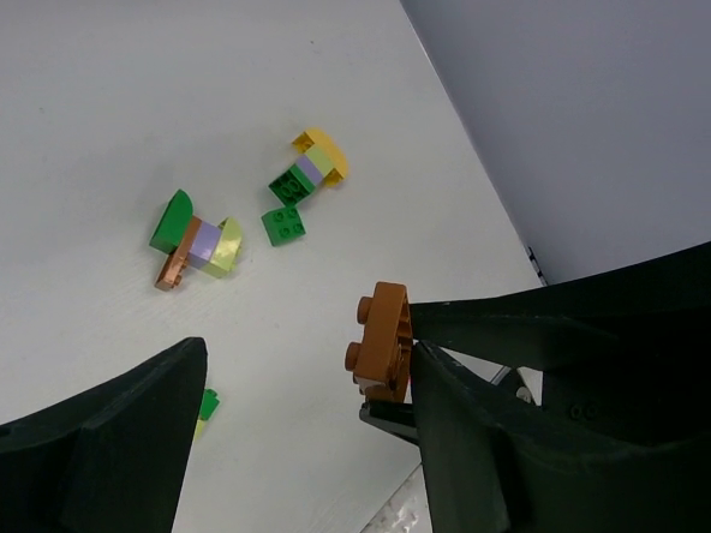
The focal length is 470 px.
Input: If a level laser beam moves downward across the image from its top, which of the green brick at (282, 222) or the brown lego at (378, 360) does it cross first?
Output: The green brick.
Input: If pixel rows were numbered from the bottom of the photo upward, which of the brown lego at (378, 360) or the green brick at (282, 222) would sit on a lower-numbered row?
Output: The brown lego.
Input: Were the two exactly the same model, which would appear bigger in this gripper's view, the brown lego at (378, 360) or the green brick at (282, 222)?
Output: The brown lego.
